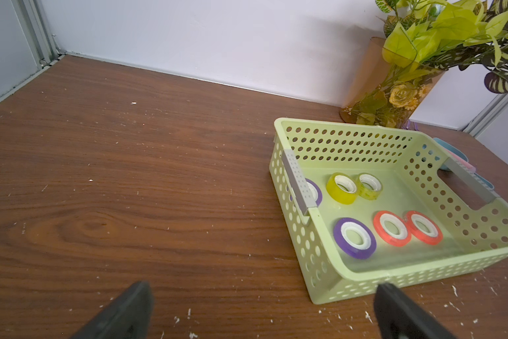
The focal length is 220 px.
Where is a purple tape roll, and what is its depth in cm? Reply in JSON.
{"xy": [361, 252], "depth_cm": 28.2}
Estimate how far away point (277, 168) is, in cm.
31.3
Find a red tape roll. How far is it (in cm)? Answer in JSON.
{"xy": [414, 217], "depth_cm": 35.4}
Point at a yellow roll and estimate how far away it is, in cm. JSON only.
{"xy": [339, 180], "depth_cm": 36.7}
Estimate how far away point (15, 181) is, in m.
0.243
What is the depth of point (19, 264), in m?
0.192
